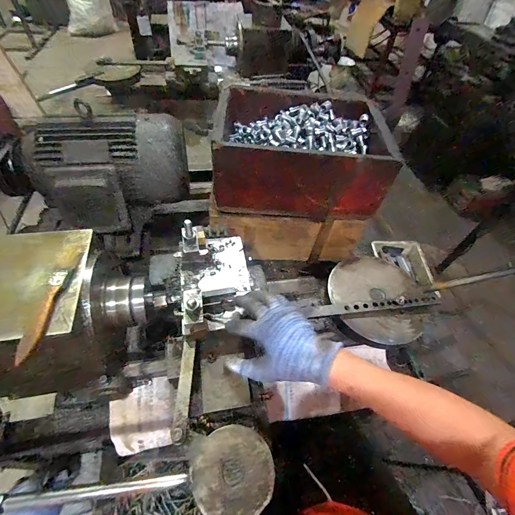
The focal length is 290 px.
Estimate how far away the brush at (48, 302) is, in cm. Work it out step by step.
Edge pixels: (73, 249), (16, 365)
True size across the view ≈ 14.6 cm
Size in the image = √((73 - 16)² + (365 - 249)²) = 129 px
Distance = focal length × true size / size in the image = 290 × 14.6 / 129 = 32.8 cm
